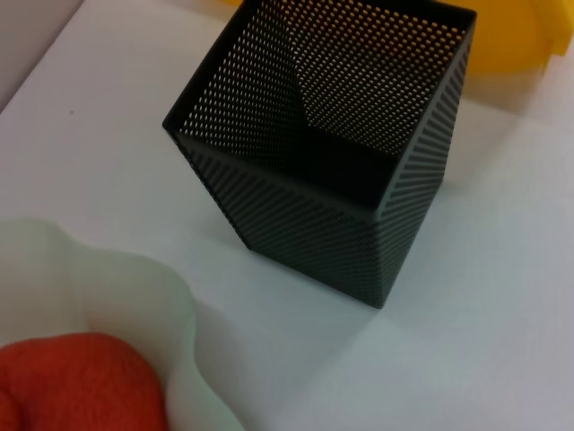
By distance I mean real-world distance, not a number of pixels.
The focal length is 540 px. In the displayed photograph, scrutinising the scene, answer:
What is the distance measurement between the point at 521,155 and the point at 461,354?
10.0 centimetres

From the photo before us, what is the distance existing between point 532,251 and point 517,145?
0.054 m

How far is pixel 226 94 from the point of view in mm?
193

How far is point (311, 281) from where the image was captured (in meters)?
0.254

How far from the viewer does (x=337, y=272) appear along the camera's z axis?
220 millimetres

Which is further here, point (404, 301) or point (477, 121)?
point (477, 121)

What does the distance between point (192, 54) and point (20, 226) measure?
147mm

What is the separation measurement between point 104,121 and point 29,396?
0.169m

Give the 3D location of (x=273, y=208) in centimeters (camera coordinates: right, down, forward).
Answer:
(-0.2, -0.3, 18.4)

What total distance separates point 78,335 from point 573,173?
0.745 feet

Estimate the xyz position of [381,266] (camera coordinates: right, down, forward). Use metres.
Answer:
(0.035, 0.017, 0.190)

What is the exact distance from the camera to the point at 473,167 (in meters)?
0.263

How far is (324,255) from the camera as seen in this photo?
0.680 feet

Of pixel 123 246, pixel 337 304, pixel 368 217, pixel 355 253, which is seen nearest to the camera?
pixel 368 217

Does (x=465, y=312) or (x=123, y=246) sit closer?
(x=465, y=312)

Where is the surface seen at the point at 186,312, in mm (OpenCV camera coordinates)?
(-37, 37, 211)

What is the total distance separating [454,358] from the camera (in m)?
0.229

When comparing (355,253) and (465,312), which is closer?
(355,253)

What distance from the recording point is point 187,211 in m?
0.281

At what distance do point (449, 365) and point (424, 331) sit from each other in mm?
17

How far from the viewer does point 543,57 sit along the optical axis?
0.239 meters

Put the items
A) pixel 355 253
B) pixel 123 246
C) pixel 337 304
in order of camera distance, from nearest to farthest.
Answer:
pixel 355 253
pixel 337 304
pixel 123 246

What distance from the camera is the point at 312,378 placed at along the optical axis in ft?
0.776
